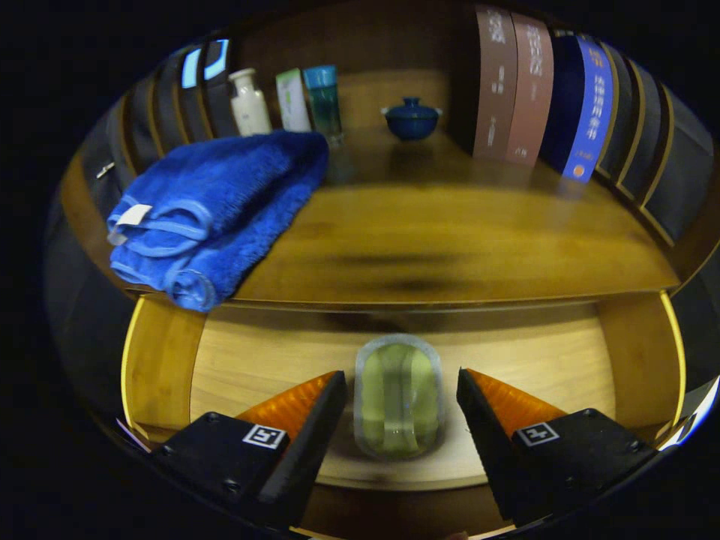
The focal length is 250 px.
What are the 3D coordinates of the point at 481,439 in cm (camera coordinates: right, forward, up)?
(5.1, 7.5, -8.9)

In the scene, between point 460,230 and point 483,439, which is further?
point 460,230

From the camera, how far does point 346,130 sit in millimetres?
326

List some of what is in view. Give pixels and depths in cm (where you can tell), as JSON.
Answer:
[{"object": "pale tube", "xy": [292, 99]}, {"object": "counter", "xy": [457, 240], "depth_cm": 13.8}, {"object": "small greenish container", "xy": [397, 397]}, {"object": "teal tumbler", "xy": [322, 99]}, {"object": "open drawer", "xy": [157, 367]}, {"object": "white bottle", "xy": [249, 102]}]

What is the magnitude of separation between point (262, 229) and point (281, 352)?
12.4 centimetres

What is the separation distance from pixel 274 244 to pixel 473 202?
14.7cm

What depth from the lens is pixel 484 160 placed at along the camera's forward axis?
0.210m

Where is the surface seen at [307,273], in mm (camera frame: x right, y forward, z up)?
(-31, 140, -2)

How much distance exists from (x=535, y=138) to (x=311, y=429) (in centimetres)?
31.9

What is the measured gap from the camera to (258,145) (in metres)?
0.154

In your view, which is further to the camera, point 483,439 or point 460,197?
point 460,197

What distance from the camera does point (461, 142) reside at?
249 millimetres

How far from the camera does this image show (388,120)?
234 millimetres

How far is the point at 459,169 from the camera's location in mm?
199

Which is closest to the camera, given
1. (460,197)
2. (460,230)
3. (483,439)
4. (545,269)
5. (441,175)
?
(483,439)

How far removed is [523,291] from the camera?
0.350ft

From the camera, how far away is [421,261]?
132mm

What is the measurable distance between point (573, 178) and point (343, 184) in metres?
0.251
